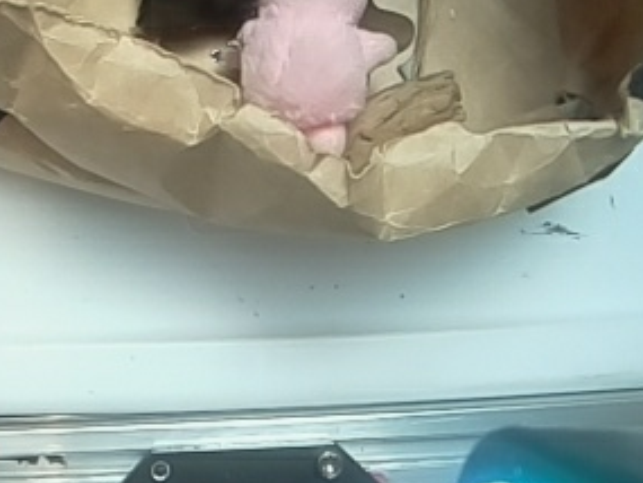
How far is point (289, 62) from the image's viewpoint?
0.251m

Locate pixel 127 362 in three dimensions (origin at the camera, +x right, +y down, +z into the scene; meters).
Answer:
(-0.072, 0.046, 0.276)

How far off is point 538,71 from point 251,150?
16.5 centimetres

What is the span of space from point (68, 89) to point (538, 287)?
207 millimetres

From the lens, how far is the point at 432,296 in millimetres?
302

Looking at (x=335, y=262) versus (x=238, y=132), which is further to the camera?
(x=335, y=262)

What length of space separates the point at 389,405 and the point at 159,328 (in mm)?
93

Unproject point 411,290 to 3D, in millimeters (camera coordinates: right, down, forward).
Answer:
(35, 19, 300)

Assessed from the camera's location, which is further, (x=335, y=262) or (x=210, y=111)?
(x=335, y=262)

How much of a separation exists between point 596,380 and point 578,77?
0.384ft

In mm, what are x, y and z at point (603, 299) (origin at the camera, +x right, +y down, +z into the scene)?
(110, 22, 316)

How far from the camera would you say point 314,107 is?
0.255 m

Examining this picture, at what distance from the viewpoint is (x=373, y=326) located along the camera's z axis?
29.6 cm

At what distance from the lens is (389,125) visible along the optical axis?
282 mm

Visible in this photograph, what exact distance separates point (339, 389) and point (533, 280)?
0.285ft

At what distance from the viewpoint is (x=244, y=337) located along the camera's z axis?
0.938ft

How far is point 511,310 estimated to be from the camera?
0.308 meters

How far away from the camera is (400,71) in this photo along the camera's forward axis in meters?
0.295

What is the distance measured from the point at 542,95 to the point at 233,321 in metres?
0.147

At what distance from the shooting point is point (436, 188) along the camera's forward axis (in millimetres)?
198
